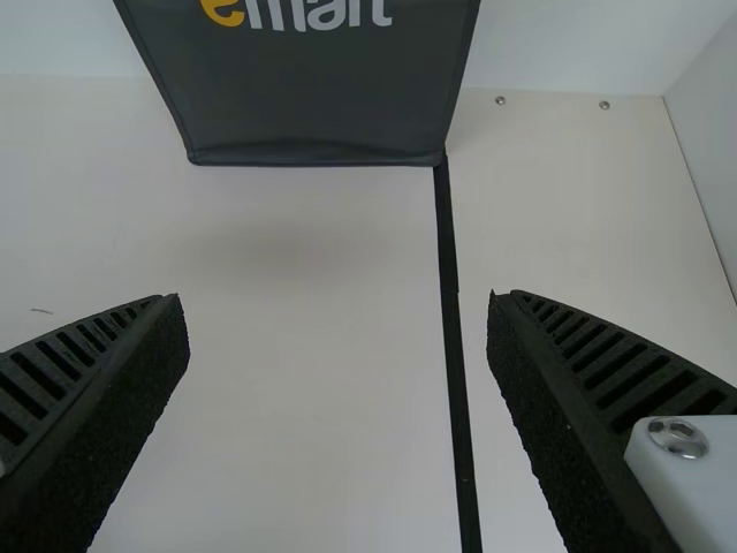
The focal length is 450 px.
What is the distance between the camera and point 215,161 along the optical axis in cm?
51.8

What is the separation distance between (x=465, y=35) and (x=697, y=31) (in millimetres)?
342

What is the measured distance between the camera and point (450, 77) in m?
0.423

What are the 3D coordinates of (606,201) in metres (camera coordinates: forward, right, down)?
(0.530, 0.279, -0.088)

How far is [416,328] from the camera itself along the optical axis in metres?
0.452

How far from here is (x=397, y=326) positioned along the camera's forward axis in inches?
17.81

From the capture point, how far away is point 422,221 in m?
0.505

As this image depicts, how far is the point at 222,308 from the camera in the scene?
45.2cm

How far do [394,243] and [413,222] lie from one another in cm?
3.5

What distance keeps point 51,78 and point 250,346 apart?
0.450 metres

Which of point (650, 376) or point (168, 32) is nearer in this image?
point (650, 376)

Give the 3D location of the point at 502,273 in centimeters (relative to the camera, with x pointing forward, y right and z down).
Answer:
(48.2, 14.2, -0.3)

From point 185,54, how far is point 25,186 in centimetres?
26.7

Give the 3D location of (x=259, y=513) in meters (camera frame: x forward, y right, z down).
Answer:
(0.377, -0.092, 0.199)

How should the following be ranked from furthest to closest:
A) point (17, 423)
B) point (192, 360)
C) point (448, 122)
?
point (448, 122)
point (192, 360)
point (17, 423)

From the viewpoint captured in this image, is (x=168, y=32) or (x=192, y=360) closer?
(x=168, y=32)

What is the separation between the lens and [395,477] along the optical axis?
0.394 meters

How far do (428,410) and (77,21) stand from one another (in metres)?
0.572

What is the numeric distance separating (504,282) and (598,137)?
253mm

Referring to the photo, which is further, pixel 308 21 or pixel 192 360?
pixel 192 360

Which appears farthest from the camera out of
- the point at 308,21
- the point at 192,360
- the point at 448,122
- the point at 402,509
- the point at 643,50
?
the point at 643,50

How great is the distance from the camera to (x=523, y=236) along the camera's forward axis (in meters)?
0.503

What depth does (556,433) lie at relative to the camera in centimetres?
7.8
